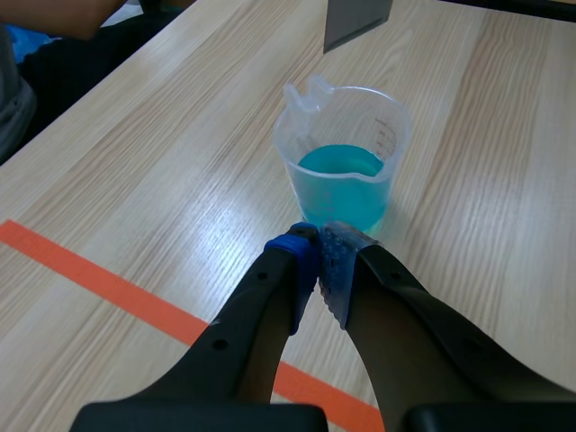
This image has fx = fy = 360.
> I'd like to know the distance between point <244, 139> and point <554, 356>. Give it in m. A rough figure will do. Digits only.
0.31
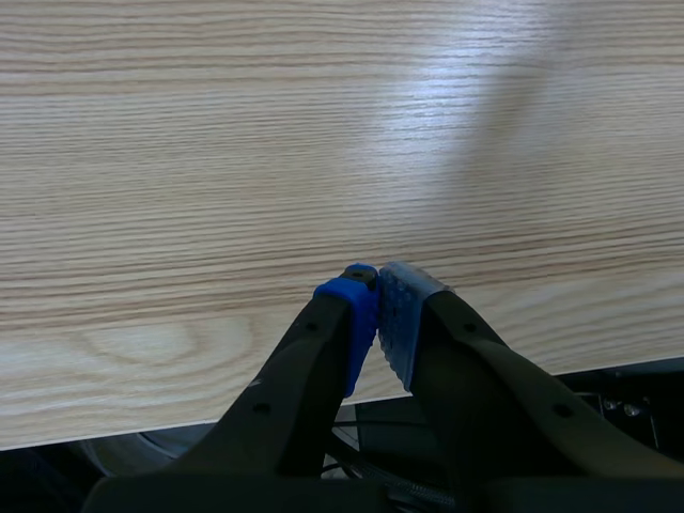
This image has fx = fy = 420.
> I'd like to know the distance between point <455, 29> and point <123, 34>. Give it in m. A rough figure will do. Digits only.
0.13
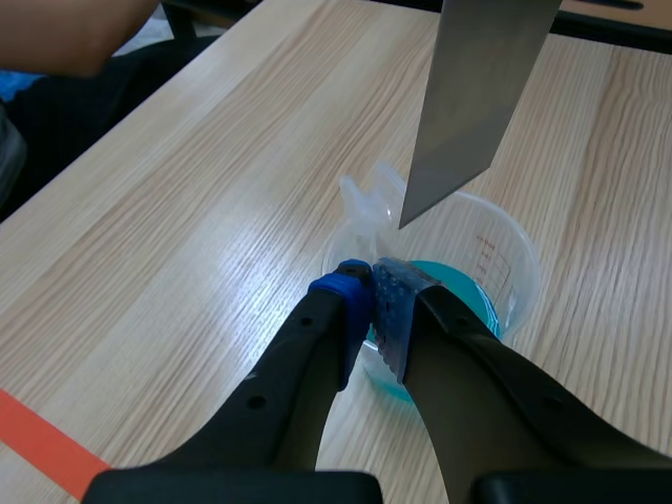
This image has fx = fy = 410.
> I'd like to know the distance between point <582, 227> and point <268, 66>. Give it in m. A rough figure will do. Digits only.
0.33
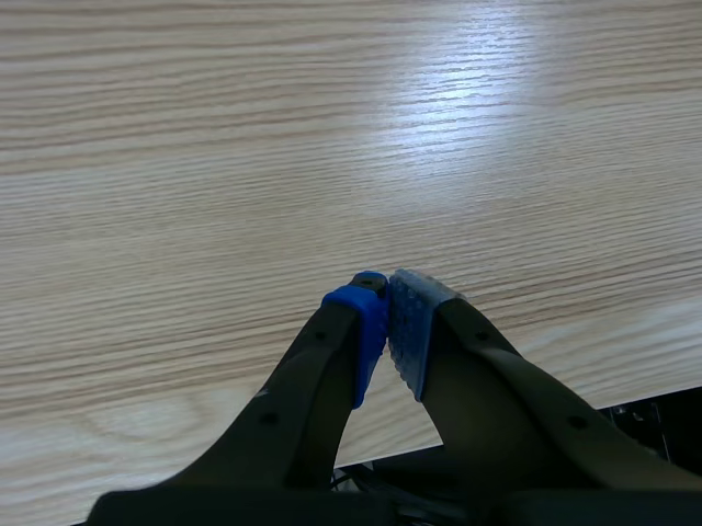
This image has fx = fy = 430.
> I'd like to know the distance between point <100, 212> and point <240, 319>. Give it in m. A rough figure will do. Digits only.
0.06
